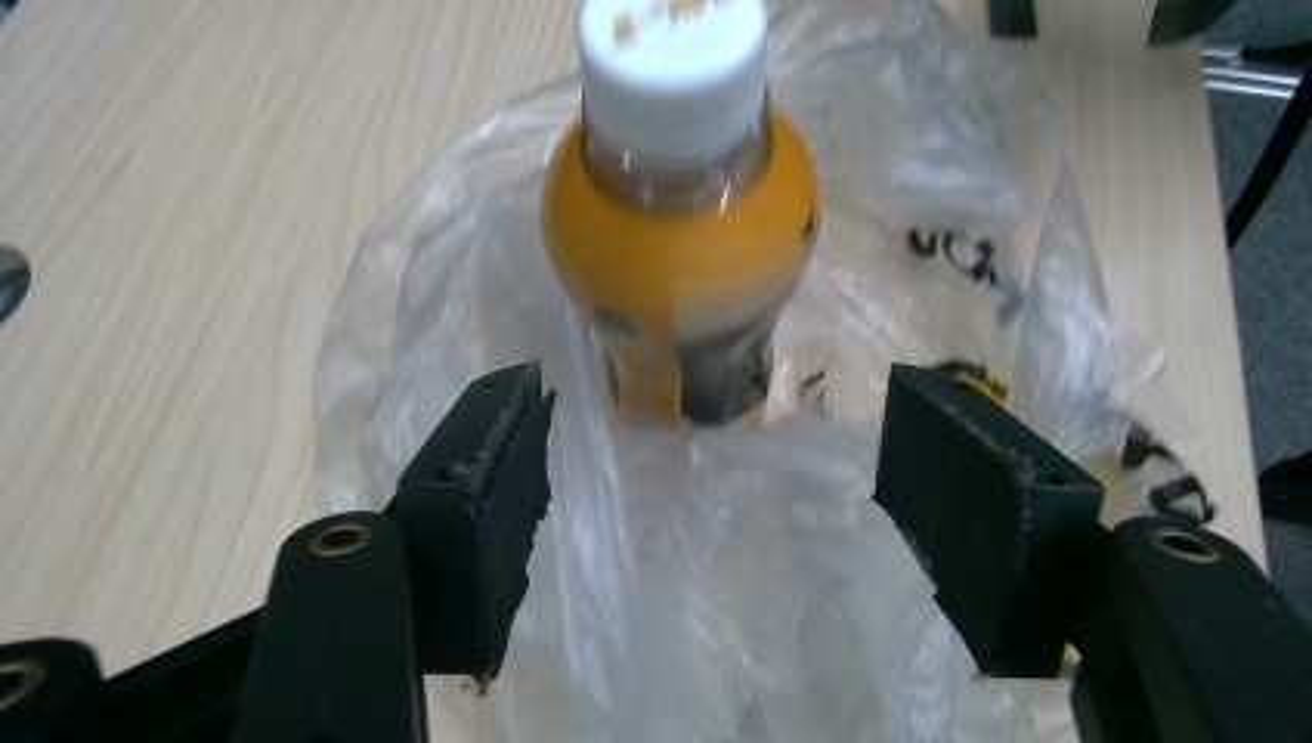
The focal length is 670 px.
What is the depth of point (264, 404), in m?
0.261
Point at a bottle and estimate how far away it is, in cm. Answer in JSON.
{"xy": [682, 193], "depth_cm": 11.6}
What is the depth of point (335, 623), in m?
0.055
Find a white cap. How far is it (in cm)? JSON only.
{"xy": [673, 54], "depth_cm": 9.7}
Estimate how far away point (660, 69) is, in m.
0.096
